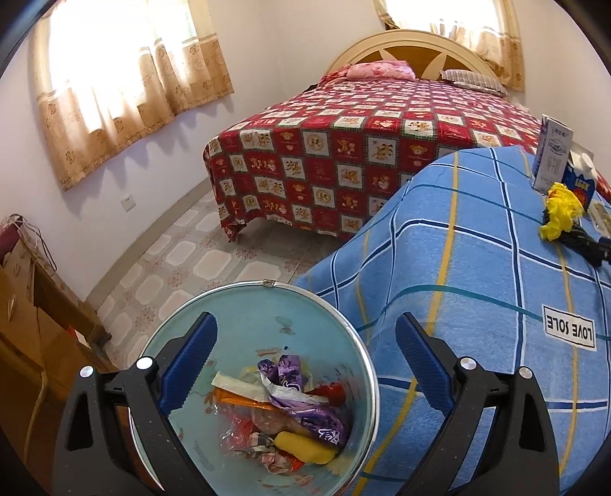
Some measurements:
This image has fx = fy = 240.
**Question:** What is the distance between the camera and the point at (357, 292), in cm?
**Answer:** Estimated at 30.8 cm.

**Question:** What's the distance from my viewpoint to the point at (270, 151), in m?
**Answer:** Roughly 0.746 m.

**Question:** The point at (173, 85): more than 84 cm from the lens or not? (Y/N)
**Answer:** Y

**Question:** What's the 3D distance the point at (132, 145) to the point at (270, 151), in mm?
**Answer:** Roughly 1105 mm in a straight line.

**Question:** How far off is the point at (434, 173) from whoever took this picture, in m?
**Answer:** It's about 0.282 m away.

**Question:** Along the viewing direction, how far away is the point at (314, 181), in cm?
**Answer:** I'd estimate 75.8 cm.

